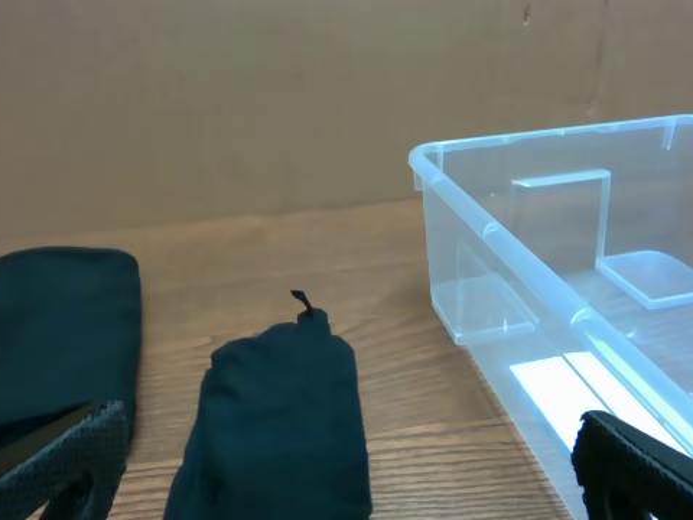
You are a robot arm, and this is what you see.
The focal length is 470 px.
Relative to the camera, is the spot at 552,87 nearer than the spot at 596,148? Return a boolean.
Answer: False
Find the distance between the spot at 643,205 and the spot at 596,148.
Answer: 3 in
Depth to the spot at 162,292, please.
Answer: Maybe 18 in.
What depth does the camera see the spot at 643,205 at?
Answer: Roughly 17 in.
